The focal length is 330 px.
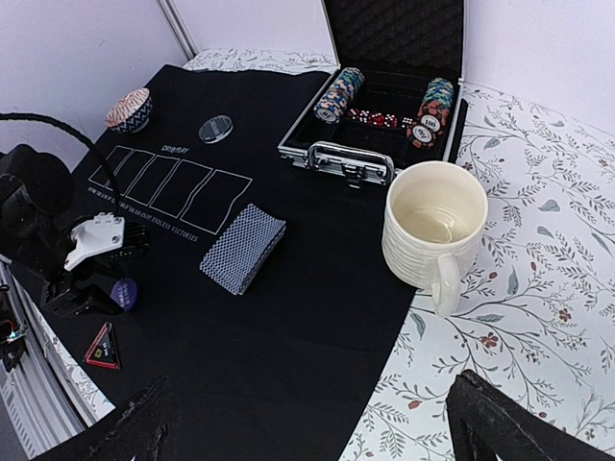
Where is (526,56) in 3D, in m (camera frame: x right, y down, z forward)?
(0.312, -0.249, 0.354)

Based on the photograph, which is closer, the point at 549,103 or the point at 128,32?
the point at 549,103

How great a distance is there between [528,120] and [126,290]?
60.8 centimetres

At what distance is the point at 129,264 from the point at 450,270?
1.328 feet

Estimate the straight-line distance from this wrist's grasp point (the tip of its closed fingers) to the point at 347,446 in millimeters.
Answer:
212

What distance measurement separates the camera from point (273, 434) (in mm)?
266

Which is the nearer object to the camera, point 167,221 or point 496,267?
point 496,267

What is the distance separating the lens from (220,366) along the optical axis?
31.3 cm

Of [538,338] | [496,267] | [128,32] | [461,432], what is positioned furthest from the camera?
[128,32]

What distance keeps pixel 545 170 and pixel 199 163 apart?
0.499 meters

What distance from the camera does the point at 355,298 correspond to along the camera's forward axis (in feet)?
1.055

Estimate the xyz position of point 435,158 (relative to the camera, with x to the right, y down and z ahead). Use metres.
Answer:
(0.147, -0.082, 0.357)

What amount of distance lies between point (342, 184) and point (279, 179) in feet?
0.284

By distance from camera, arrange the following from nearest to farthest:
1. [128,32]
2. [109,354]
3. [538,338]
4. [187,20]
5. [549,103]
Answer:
1. [538,338]
2. [109,354]
3. [549,103]
4. [128,32]
5. [187,20]

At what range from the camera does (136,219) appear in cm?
45.7

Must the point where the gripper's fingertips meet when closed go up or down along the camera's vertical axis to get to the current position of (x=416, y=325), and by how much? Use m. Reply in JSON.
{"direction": "down", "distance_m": 0.039}

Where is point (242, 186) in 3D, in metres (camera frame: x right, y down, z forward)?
(-0.091, -0.058, 0.438)

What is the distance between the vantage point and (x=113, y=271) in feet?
1.219

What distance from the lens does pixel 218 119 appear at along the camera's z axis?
1.739 feet

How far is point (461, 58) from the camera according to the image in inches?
14.98

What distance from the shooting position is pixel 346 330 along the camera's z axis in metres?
0.306

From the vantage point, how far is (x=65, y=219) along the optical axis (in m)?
0.512

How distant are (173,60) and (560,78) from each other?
0.872 m

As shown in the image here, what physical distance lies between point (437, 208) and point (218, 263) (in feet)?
0.799

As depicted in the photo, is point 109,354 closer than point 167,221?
Yes

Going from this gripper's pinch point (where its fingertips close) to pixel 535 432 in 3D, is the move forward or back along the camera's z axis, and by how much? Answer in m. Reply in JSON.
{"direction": "back", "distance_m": 0.041}

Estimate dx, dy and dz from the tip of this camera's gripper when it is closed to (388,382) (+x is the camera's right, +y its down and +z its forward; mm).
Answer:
(71, 88, 177)
